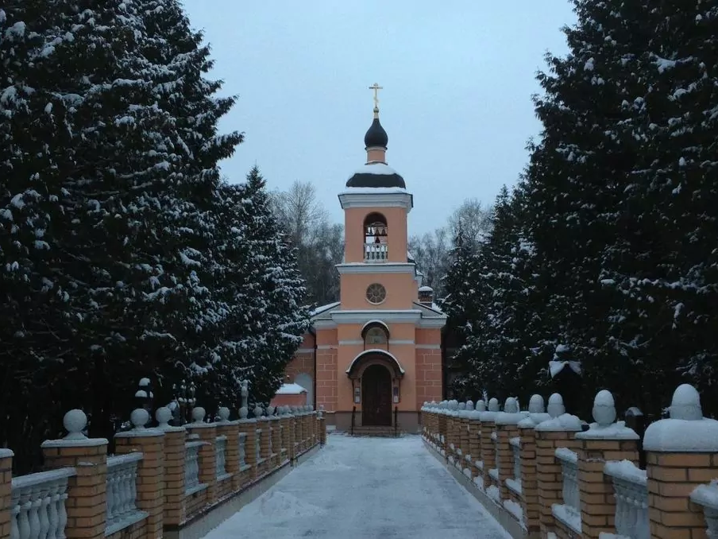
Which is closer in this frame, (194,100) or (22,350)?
(22,350)

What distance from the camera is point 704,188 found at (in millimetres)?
9928

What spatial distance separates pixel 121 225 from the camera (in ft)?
28.2

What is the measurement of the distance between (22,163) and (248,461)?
26.1ft

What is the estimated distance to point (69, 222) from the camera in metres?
8.55

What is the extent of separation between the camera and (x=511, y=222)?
2995cm

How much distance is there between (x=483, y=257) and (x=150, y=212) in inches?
1095

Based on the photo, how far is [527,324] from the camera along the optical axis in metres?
22.0

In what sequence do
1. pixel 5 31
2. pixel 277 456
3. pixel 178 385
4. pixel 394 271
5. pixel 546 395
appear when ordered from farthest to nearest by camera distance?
1. pixel 394 271
2. pixel 546 395
3. pixel 277 456
4. pixel 178 385
5. pixel 5 31

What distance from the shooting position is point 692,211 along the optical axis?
10343 millimetres

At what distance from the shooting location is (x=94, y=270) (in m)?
9.22

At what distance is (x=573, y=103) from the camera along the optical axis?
1558 centimetres

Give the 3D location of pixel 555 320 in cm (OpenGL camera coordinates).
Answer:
(392, -102, -1641)

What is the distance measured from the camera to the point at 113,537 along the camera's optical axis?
6.57 meters

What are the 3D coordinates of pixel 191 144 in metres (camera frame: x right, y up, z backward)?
(-2.62, 1.96, -12.84)

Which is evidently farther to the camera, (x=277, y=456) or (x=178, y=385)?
(x=277, y=456)

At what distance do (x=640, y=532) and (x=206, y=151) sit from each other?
9699 millimetres

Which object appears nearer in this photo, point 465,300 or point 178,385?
point 178,385

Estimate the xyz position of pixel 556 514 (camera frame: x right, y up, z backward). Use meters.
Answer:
(1.74, -2.16, -7.27)

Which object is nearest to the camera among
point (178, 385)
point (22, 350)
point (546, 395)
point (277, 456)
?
point (22, 350)

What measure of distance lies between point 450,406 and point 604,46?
10.6m

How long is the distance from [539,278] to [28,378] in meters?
10.6

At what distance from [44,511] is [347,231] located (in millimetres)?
32711
